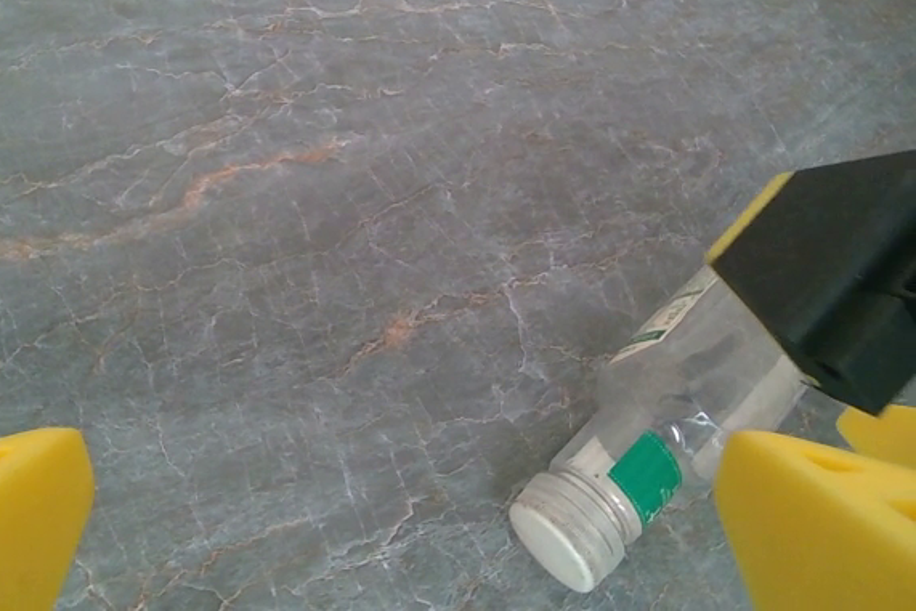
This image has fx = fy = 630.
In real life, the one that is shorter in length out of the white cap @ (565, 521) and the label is the label.
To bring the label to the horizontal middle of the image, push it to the left.
